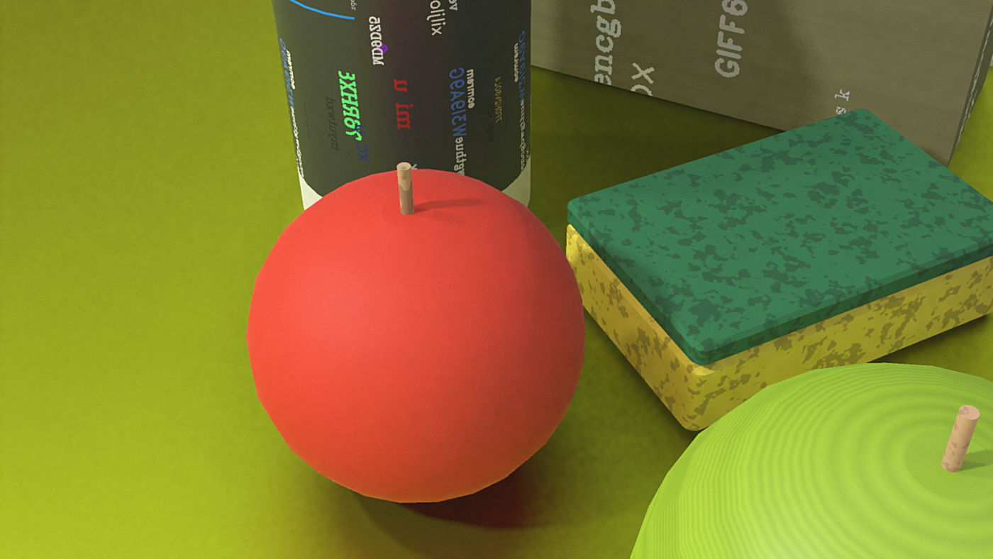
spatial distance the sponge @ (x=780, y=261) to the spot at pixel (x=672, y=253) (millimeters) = 24
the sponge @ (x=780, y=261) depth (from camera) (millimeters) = 265
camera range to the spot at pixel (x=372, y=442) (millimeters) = 215
